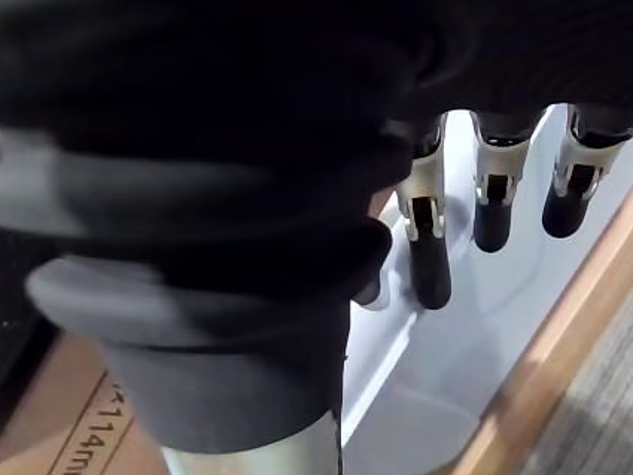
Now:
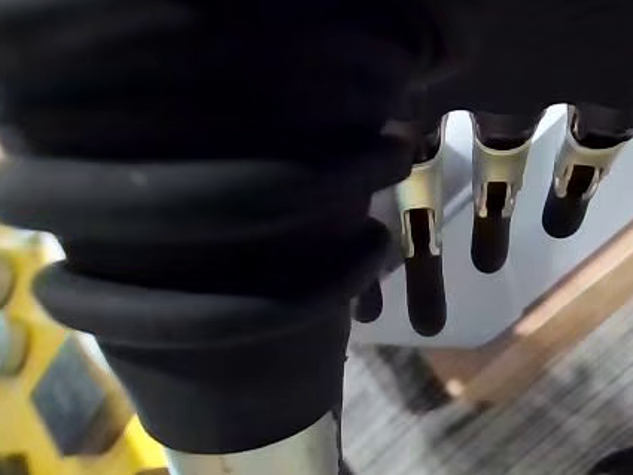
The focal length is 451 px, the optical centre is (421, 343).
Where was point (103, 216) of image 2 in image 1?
on the gripper
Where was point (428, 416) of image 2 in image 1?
out of view
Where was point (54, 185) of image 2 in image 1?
on the gripper
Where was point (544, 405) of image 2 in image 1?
out of view
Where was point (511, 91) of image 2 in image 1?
on the gripper
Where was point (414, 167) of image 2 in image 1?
on the gripper
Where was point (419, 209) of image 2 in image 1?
on the gripper
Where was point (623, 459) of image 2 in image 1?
out of view
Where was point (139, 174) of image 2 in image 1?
on the gripper
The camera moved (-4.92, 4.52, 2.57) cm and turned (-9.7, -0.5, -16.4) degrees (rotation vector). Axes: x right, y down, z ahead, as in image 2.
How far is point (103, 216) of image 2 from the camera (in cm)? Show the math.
In image 1: it moves with the camera, so can't triangulate
Depth by eye: about 4.3 cm
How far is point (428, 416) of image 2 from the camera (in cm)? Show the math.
In image 1: out of view, so can't triangulate
Depth by eye: about 66.8 cm
